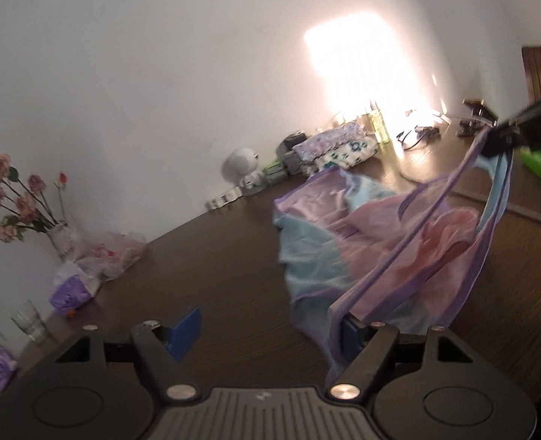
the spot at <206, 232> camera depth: 65.7 centimeters
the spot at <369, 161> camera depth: 58.3 centimeters
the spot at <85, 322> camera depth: 48.0 centimeters
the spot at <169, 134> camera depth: 79.7 centimeters
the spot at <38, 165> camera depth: 77.3 centimeters
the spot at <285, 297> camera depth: 28.0 centimeters
